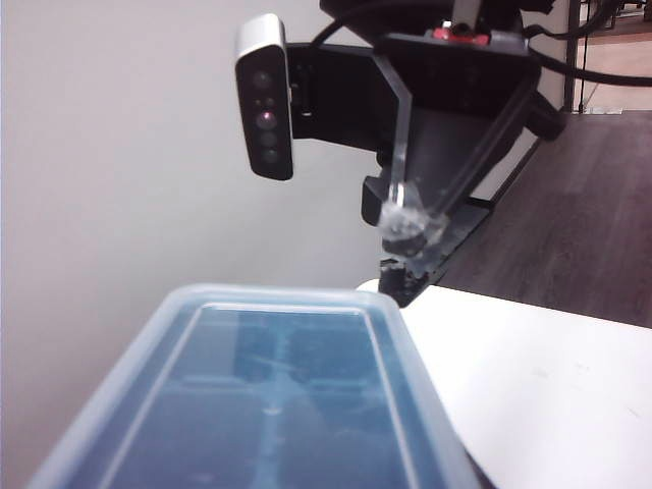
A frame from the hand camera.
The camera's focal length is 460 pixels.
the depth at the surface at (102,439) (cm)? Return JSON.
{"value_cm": 10.3}
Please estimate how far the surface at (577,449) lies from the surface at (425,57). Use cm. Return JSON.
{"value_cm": 38.6}
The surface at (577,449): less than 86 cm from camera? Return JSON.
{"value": true}
